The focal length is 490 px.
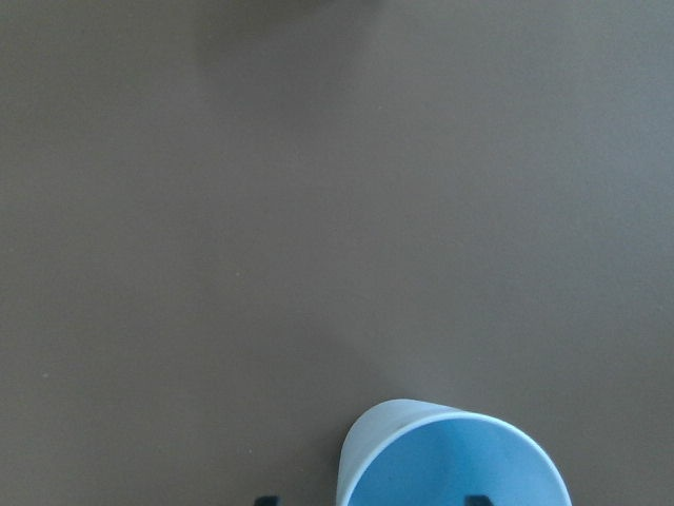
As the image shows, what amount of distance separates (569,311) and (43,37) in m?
0.297

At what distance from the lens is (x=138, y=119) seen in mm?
240

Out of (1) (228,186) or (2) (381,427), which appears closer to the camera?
(2) (381,427)

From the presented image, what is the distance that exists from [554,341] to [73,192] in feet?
0.812

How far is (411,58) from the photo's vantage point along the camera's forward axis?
0.849 ft

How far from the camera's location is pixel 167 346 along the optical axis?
22.9 centimetres

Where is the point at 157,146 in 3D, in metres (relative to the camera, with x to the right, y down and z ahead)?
(-0.088, -0.054, 0.240)

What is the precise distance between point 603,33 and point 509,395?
206 mm

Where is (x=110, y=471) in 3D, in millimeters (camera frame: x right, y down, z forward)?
(-102, 97, 220)

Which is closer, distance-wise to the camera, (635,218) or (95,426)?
(95,426)

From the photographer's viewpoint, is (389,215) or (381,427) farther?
(389,215)

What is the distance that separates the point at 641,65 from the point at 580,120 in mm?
52

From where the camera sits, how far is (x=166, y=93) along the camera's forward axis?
24.3cm

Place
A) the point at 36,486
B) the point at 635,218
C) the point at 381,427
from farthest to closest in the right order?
1. the point at 635,218
2. the point at 36,486
3. the point at 381,427

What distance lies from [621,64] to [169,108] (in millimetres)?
246

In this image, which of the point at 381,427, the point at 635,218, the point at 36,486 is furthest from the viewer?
the point at 635,218

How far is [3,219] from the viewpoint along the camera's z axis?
0.750 feet

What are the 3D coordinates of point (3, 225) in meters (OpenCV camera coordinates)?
(-0.156, -0.014, 0.228)

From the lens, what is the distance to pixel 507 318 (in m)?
0.247

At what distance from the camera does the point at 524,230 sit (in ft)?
0.833

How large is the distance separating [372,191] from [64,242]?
14.9cm

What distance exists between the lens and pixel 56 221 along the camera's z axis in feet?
0.758

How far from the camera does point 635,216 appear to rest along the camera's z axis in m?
0.261
